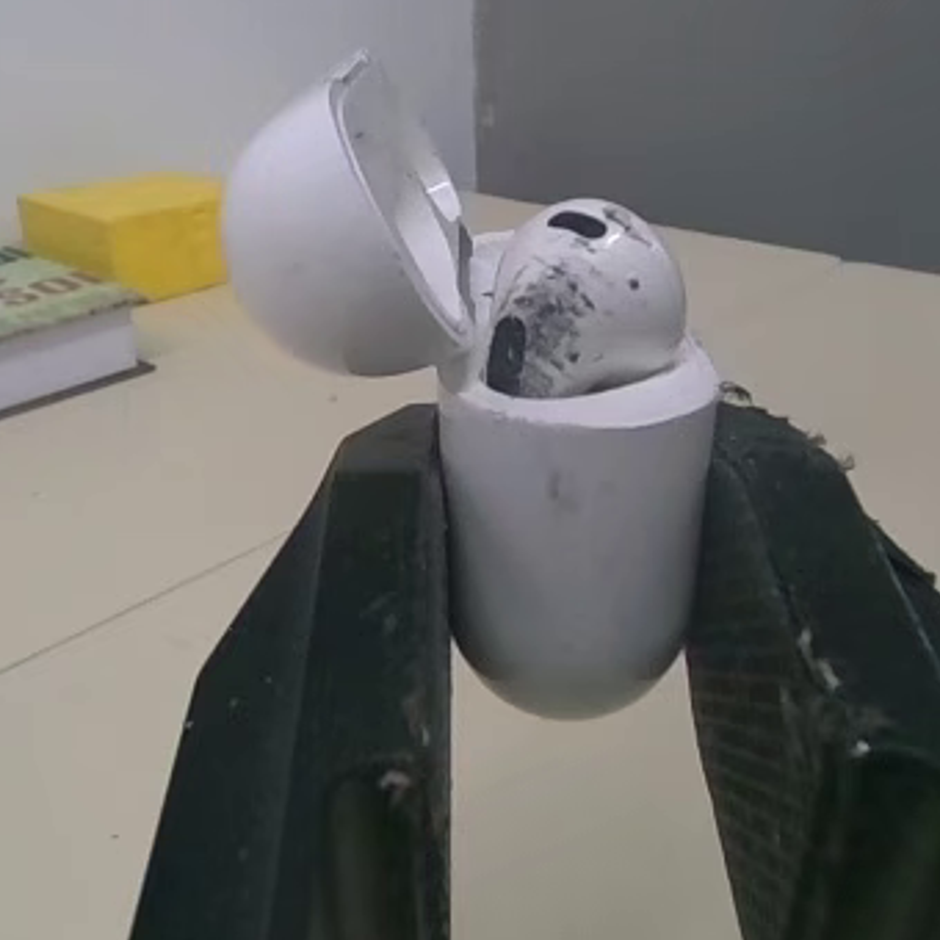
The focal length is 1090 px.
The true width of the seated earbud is 0.5 inches.
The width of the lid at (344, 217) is 0.7 inches.
